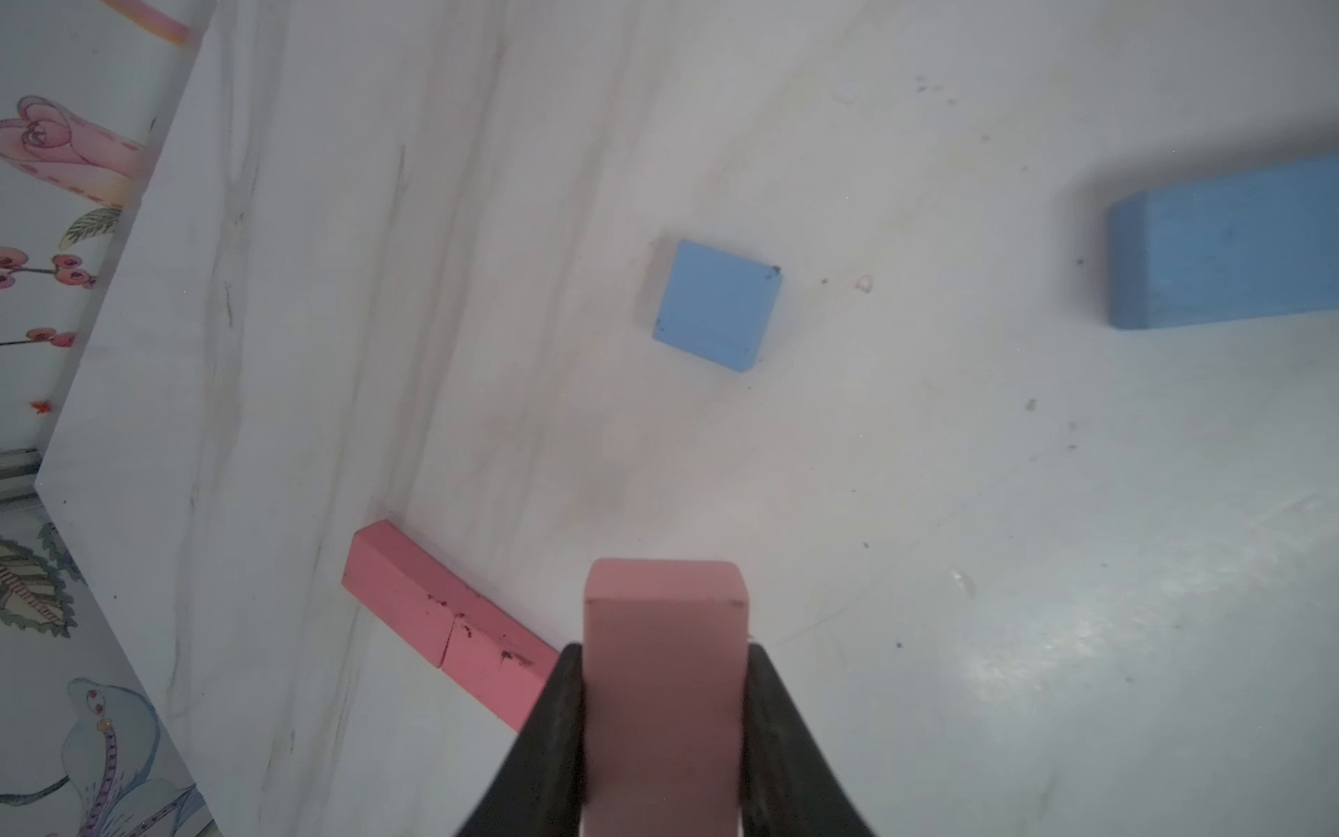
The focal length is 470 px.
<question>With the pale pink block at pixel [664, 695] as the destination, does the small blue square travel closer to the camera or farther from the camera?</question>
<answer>closer</answer>
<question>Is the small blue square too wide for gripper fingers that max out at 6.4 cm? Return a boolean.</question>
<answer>False</answer>
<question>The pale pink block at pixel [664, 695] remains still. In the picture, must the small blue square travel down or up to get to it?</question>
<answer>down</answer>
